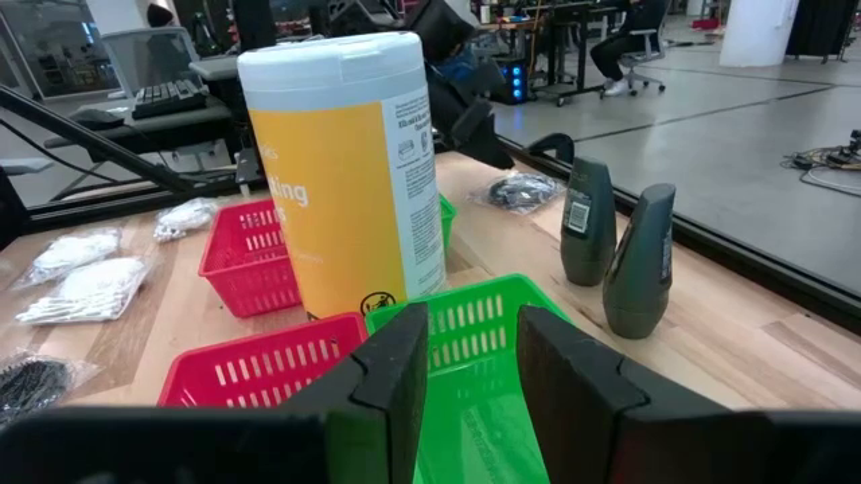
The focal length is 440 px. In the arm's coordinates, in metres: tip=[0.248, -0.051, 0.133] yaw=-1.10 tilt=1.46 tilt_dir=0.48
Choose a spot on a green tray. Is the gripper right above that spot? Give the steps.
Green tray: pixel (476, 441)
Where the gripper would land: below the image
Error right in the image ≈ 0.001 m
Error up in the image ≈ 0.083 m
Image right, in the arm's axes = (cos(yaw), sin(yaw)) = (cos(-1.10), sin(-1.10)) = (0.454, -0.891)
Image up, in the arm's axes = (-sin(yaw), cos(yaw)) = (0.891, 0.454)
Move = error right × image right + error up × image up = 0.001 × (0.454, -0.891) + 0.083 × (0.891, 0.454) = (0.074, 0.037) m
Target = tip + move = (0.248, -0.051) + (0.074, 0.037) = (0.322, -0.014) m
Length of the move = √(0.074² + 0.037²) = 0.083 m
Lined up (within 0.02 m)? 0.083 ≥ 0.02, so no
